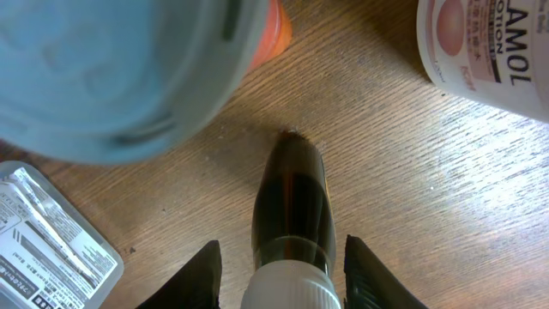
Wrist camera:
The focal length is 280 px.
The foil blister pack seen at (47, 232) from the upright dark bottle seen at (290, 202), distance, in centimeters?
15.9
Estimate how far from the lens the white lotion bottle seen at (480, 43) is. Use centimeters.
8.9
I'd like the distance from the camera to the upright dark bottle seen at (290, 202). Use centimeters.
10.0
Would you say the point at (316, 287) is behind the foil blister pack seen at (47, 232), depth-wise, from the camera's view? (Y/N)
N
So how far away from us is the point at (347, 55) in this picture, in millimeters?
147
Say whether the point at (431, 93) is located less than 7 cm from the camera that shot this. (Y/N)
N
